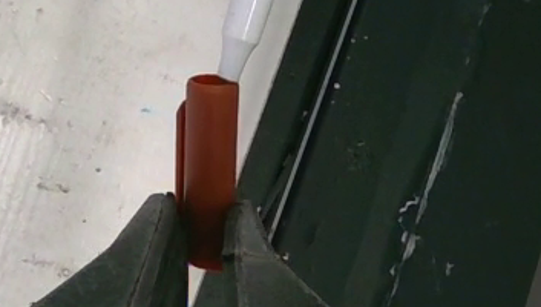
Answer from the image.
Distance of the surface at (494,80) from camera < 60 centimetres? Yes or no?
yes
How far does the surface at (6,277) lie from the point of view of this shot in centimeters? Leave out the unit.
28.1
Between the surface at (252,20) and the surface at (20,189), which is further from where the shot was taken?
surface at (20,189)
